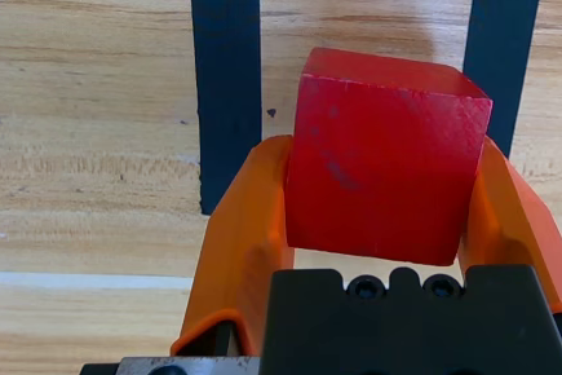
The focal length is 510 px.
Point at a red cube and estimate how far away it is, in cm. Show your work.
Position in the image: (389, 131)
Opposite edges: (294, 145), (475, 169)
Size in pixels = √((475 - 294)² + (169 - 145)²) = 183 px
True size ≈ 3.8 cm
Depth = focal length × true size / size in pixels = 510 × 3.8 / 183 = 10.6 cm
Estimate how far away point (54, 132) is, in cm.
16.2
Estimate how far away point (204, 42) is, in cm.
15.2
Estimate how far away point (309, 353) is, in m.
0.067
